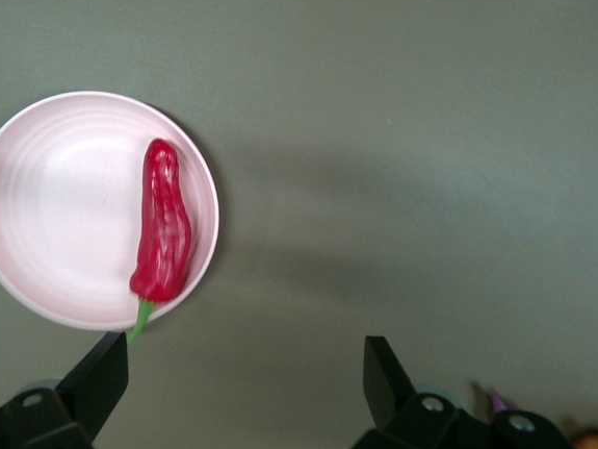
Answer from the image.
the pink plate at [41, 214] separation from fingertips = 27 cm
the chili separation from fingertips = 18 cm
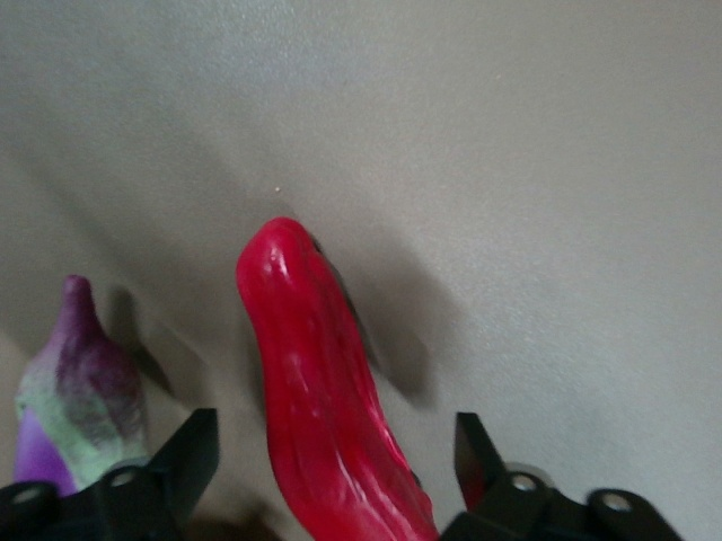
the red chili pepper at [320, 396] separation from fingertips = 4 cm
